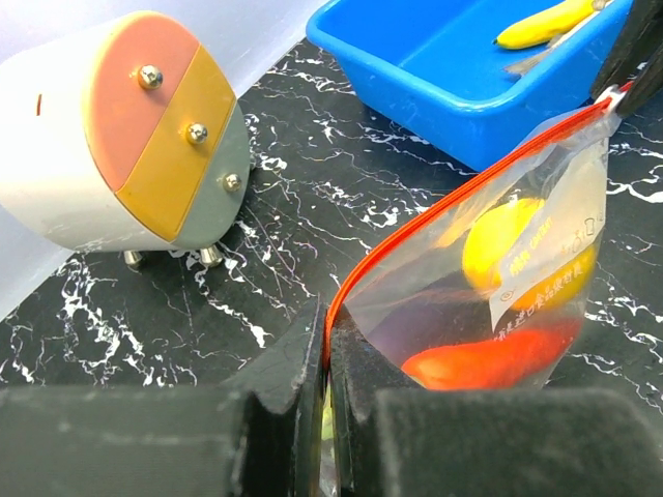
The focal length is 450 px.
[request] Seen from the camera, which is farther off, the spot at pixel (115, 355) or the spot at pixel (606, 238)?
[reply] The spot at pixel (115, 355)
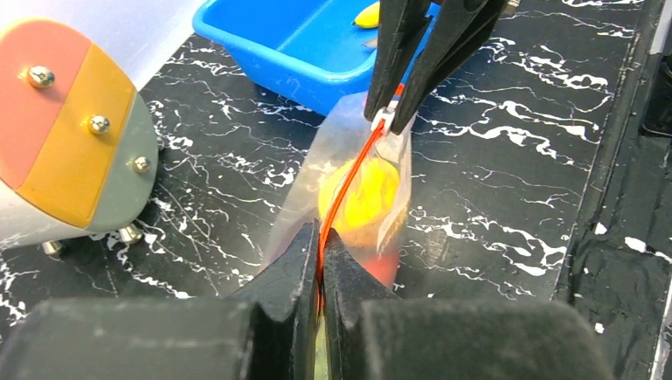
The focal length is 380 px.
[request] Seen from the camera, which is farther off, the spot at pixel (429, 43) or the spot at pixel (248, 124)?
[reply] The spot at pixel (248, 124)
